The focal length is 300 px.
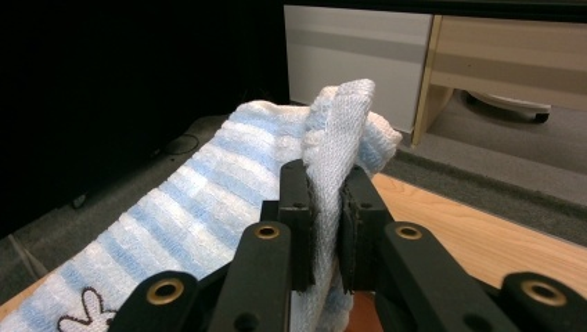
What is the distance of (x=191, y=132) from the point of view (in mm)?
1673

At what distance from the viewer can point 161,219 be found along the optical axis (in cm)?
13.5

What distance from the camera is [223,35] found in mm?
1418

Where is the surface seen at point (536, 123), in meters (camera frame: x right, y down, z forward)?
(1.209, -0.208, 1.481)

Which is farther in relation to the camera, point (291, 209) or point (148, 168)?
point (148, 168)

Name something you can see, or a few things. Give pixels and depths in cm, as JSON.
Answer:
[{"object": "towel", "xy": [172, 223], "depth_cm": 13.1}]

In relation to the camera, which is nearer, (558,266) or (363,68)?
(558,266)

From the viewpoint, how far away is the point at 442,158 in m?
1.348

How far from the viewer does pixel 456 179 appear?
126.3 centimetres

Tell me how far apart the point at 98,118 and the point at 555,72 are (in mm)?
1643

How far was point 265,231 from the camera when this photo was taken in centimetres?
7.1

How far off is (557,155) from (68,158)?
2007 mm

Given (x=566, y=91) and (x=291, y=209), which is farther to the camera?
(x=566, y=91)

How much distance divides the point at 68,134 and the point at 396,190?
1.202m

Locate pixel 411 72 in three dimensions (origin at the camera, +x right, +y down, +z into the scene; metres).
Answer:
(0.495, -0.388, 1.249)

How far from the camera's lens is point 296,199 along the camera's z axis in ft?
0.269

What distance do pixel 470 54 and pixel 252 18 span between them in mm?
867

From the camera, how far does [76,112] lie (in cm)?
109.5
